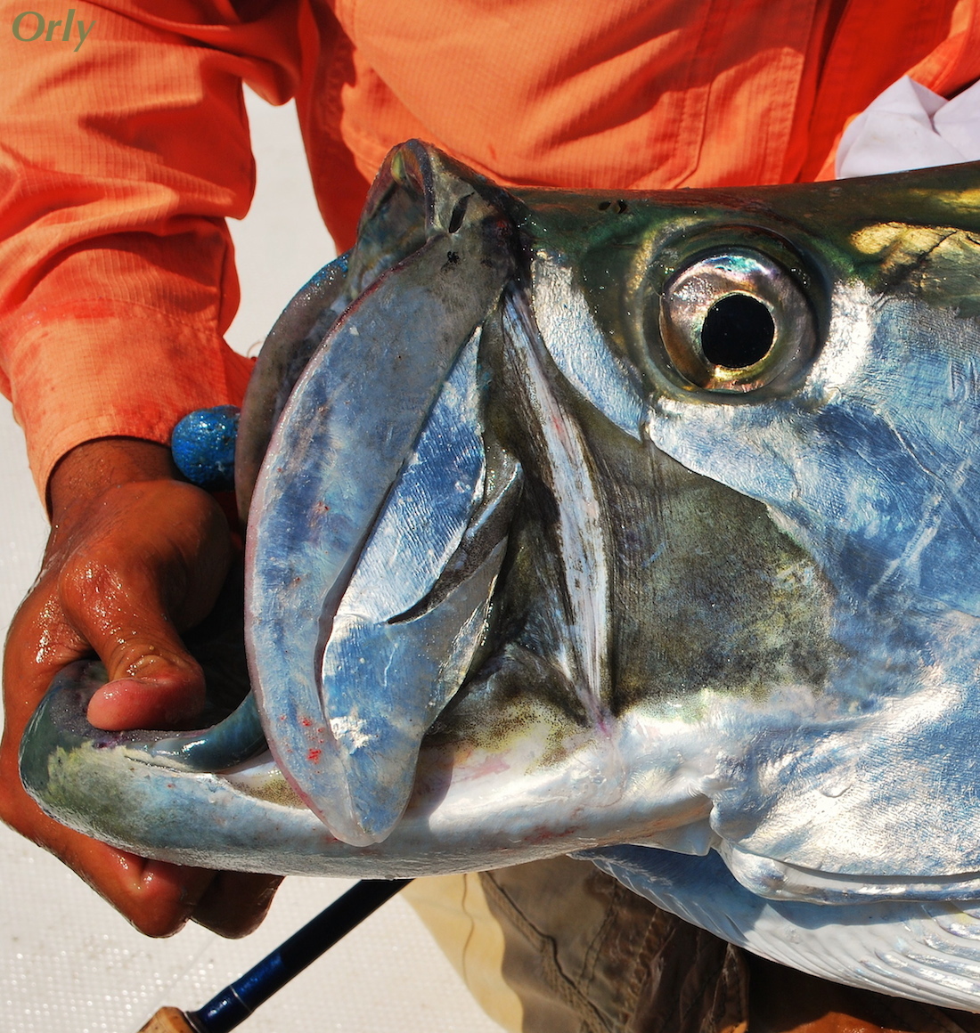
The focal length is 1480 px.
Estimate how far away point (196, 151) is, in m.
0.705
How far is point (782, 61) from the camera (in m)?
0.666
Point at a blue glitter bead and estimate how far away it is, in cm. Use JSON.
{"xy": [207, 447], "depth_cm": 59.1}
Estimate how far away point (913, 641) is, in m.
0.390
